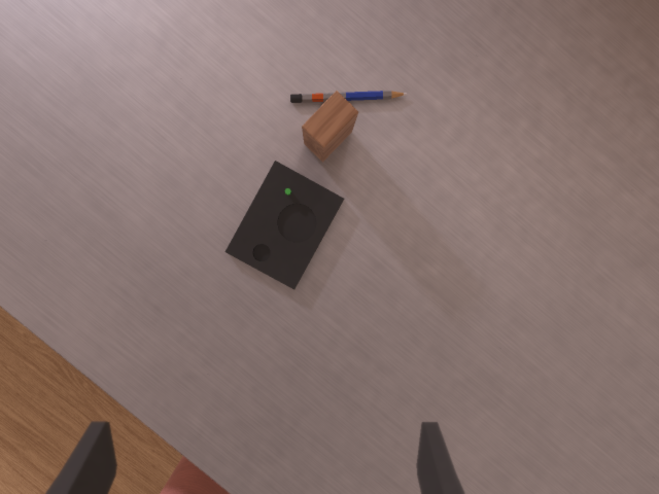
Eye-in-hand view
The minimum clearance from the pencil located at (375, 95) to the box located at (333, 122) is 12 mm.
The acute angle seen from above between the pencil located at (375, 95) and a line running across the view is 3°.
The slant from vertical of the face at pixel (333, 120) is 90°.
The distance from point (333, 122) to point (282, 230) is 129 mm.
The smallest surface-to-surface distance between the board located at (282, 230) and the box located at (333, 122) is 22 mm.
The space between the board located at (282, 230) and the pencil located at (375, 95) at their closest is 61 mm.
